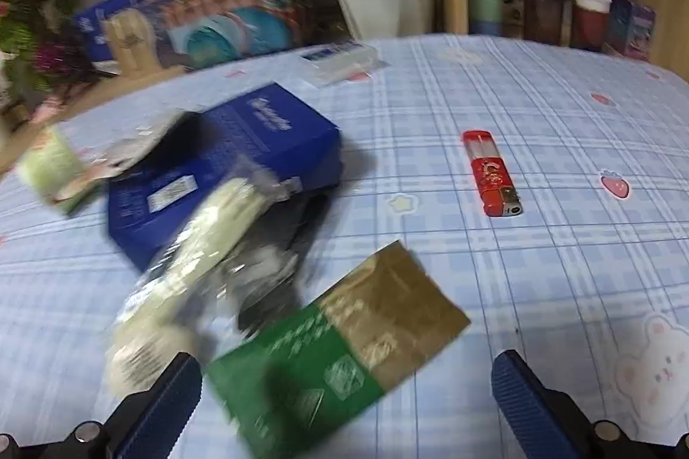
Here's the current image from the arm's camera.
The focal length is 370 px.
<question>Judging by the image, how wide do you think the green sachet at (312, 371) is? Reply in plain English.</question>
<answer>For the green sachet at (312, 371), the width is 5.0 centimeters.</answer>
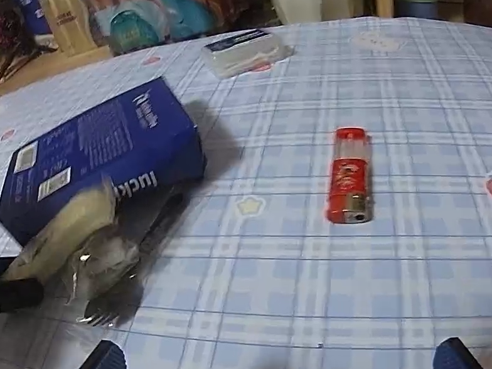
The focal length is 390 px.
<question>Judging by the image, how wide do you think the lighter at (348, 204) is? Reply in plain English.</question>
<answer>For the lighter at (348, 204), the width is 2.4 centimeters.</answer>
